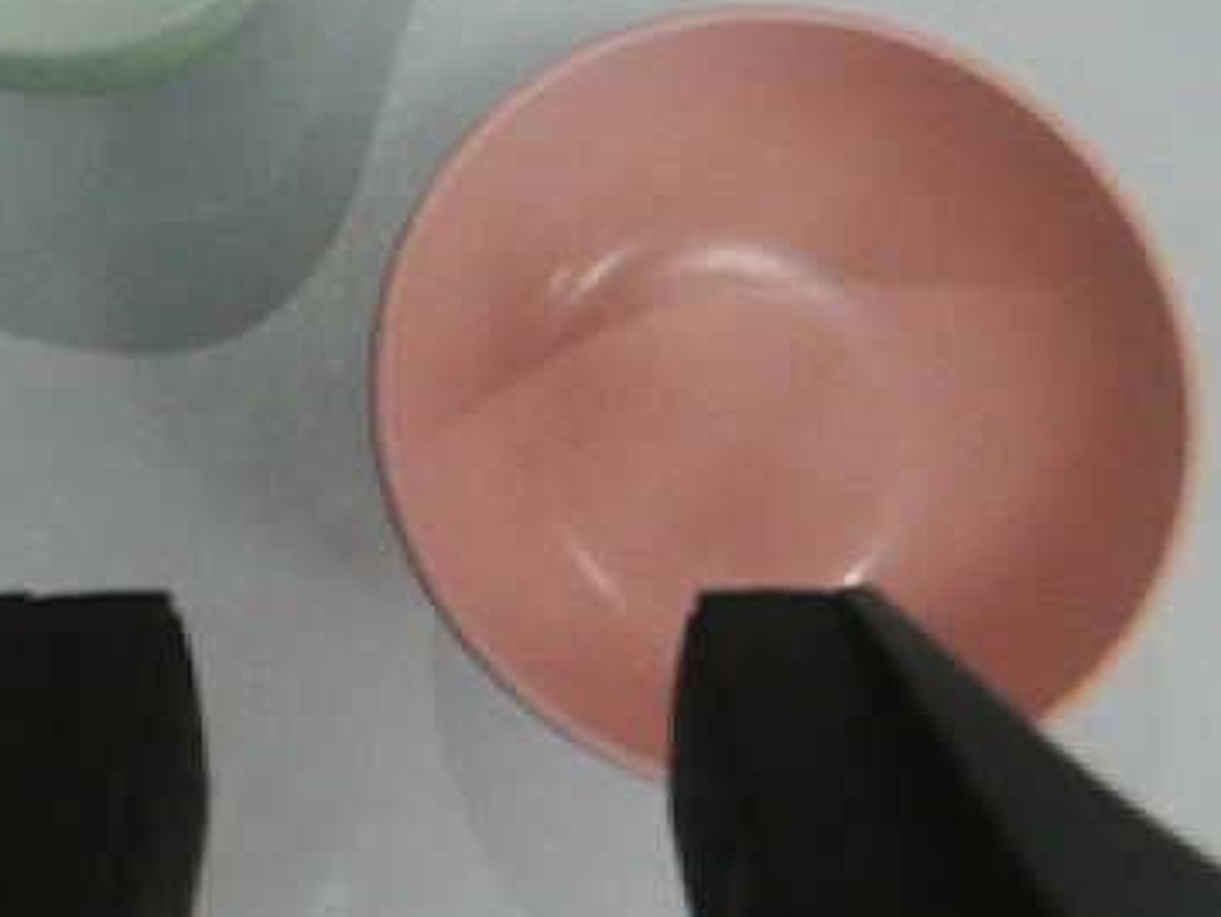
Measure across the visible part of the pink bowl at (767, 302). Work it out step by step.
True span ≈ 13.3 cm
Edges: (377, 441), (1174, 314)
Apparent span = √((1174 - 377)² + (441 - 314)²) = 807 px
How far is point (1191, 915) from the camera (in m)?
0.072
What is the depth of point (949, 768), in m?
0.084
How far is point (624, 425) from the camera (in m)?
0.318
